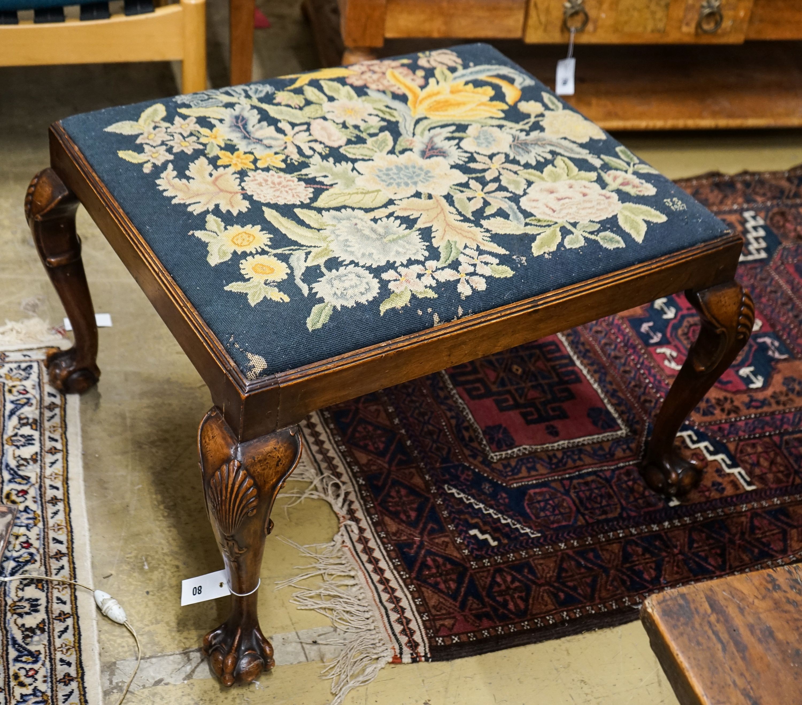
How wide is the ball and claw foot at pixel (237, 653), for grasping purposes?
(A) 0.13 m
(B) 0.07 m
B
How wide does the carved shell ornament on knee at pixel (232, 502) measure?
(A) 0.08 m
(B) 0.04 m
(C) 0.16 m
B
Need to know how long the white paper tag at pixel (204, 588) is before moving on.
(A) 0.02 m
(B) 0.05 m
B
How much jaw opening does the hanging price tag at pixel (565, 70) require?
0.03 m
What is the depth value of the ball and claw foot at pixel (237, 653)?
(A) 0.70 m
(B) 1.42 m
B
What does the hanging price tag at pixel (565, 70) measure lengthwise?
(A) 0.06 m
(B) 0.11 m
B
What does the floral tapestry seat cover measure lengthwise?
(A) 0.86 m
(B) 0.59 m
B
